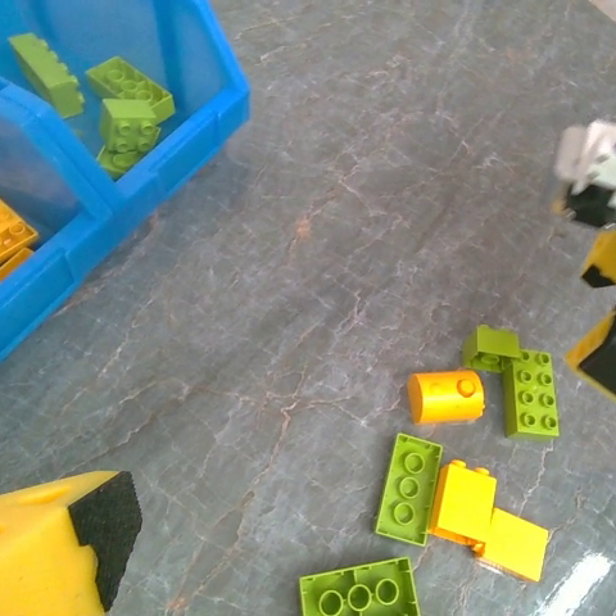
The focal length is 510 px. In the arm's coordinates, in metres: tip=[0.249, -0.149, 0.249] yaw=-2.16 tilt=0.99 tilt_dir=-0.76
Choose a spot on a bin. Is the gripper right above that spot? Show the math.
Bin: pixel (166, 168)
Going straight down, the gripper lands at: (291, 563)
Gap right in the picture ≈ -0.110 m
Gap up in the picture ≈ 0.246 m
Picture right, in the arm's axes = (cos(yaw), sin(yaw)) = (cos(-2.16), sin(-2.16)) = (-0.556, -0.831)
Picture up, in the arm's axes = (-sin(yaw), cos(yaw)) = (0.831, -0.556)
Move = gap right × picture right + gap up × picture up = -0.110 × (-0.556, -0.831) + 0.246 × (0.831, -0.556) = (0.266, -0.045) m
New position = tip + move = (0.249, -0.149) + (0.266, -0.045) = (0.515, -0.194) m
Distance to move = √(0.266² + (-0.045)²) = 0.270 m
Lined up (within 0.02 m)? 0.270 ≥ 0.02, so no
